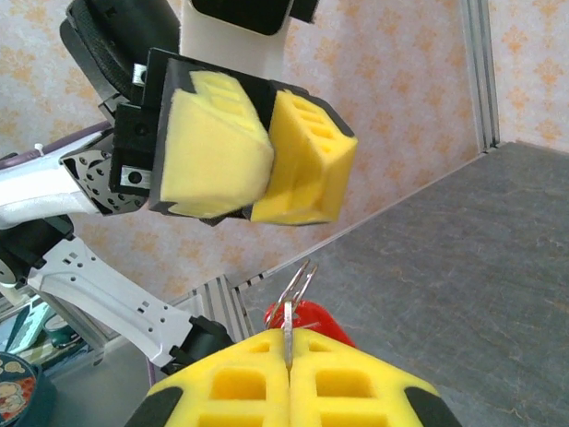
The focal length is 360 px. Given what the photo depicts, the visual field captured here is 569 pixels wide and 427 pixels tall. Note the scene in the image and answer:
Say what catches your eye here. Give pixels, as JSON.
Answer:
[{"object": "keyring", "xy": [312, 316]}, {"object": "thin silvery key", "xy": [288, 326]}, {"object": "wire ring", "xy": [300, 277]}]

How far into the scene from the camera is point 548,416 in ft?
1.226

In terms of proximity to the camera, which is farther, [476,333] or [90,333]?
[90,333]

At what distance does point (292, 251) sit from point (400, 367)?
416 millimetres

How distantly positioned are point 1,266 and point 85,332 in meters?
0.420

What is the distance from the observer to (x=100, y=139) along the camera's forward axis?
0.292m

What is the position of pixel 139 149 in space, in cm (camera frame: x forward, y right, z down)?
(16.0, -6.4, -2.8)

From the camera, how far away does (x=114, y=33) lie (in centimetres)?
20.7

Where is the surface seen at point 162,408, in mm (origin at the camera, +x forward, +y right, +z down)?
(59, -20, 32)

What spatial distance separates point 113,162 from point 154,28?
9.8cm

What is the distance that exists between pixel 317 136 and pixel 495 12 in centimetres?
82.4

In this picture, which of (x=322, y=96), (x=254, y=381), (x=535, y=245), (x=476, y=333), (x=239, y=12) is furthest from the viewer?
(x=322, y=96)

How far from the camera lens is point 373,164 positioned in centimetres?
83.1

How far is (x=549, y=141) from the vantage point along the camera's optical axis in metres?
0.740

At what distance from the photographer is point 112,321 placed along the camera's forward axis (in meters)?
0.446

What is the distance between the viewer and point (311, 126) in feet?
0.424

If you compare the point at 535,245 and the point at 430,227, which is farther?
the point at 430,227

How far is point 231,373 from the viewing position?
72mm
